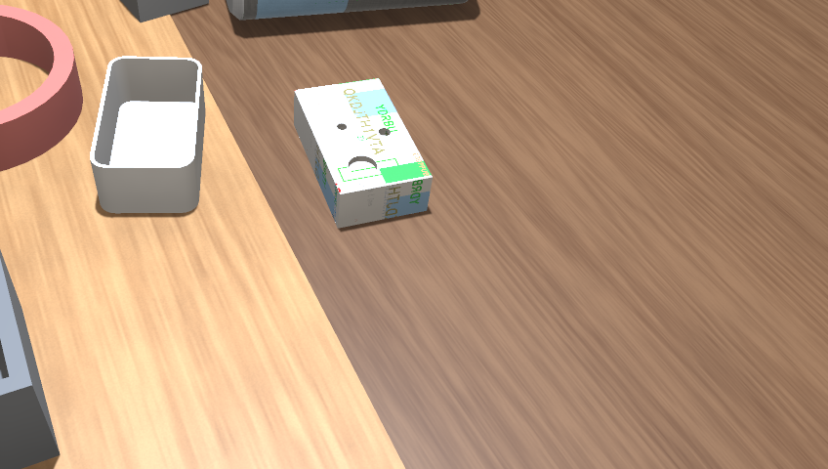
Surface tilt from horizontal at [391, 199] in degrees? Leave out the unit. 90
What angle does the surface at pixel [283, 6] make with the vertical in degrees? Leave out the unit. 20
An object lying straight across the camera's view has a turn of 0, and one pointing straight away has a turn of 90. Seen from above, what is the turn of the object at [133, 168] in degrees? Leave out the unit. 83
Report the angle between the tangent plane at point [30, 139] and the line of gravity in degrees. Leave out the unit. 0
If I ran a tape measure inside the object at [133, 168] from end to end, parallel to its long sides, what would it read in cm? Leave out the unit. 7
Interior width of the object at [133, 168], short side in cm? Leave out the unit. 4
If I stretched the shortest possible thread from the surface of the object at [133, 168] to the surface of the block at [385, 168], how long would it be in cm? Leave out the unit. 4
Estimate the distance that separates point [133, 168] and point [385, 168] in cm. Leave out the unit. 10
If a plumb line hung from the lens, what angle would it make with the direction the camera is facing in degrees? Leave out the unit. 43
